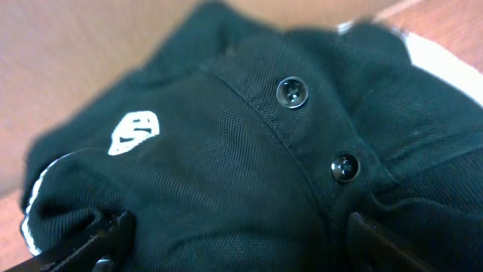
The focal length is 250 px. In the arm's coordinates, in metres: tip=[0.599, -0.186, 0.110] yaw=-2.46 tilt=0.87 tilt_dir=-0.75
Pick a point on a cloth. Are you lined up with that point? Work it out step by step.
Cloth: at (186, 151)
Spot straight below the gripper: (238, 224)
Offset right in the image ≈ -0.018 m
Offset up in the image ≈ 0.026 m
Image right, in the arm's axes = (cos(yaw), sin(yaw)) = (cos(-2.46), sin(-2.46)) = (-0.777, -0.630)
Image up, in the arm's axes = (-sin(yaw), cos(yaw)) = (0.630, -0.777)
Move = offset right × image right + offset up × image up = -0.018 × (-0.777, -0.630) + 0.026 × (0.630, -0.777) = (0.030, -0.009) m
Target = tip + move = (0.599, -0.186) + (0.030, -0.009) = (0.629, -0.195) m
Length of the move = √(0.030² + (-0.009)²) = 0.031 m
Lined up (within 0.02 m)? 0.031 ≥ 0.02, so no
